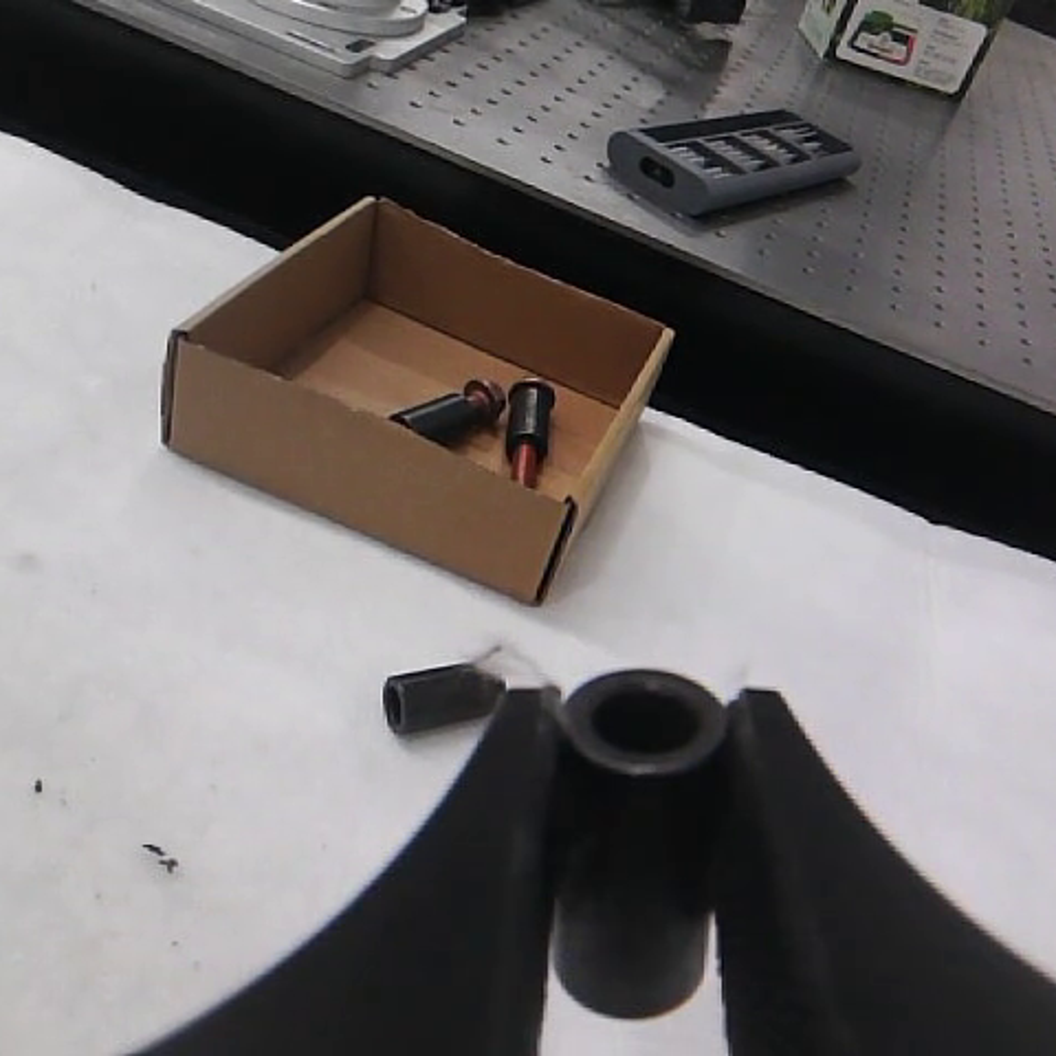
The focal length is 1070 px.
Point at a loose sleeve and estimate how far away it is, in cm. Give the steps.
Location: (436, 702)
Endpoints: (383, 709), (504, 687)
Size in pixels = √((504 − 383)² + (709 − 687)²) = 123 px
Physical size ≈ 3.8 cm
Depth = focal length × physical size ÷ size in pixels = 1070 × 3.8 ÷ 123 = 33.1 cm
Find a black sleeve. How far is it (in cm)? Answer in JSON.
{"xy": [630, 872], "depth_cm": 10.6}
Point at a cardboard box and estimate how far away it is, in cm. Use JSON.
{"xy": [353, 465], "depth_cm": 37.7}
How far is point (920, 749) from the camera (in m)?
0.400
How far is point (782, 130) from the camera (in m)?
0.683
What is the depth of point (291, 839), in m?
0.294
